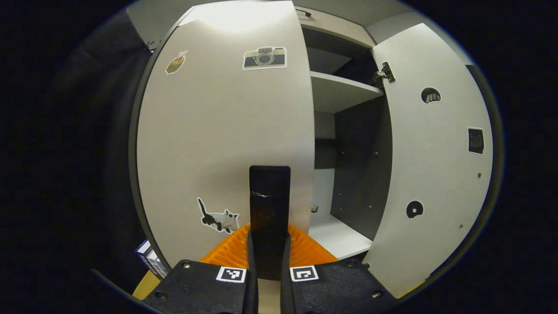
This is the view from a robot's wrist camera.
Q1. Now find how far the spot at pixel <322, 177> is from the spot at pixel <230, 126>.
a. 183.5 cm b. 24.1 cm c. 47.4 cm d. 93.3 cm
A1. c.

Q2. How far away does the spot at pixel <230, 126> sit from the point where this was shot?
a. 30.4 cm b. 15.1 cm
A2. b.

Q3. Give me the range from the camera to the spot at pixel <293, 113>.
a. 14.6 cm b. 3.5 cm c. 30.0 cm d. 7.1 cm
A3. a.

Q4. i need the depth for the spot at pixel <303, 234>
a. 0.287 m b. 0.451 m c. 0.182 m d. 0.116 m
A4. d.

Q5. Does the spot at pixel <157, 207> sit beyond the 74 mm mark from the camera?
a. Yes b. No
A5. a.

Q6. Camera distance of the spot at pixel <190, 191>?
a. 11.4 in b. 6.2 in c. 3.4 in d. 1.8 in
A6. b.

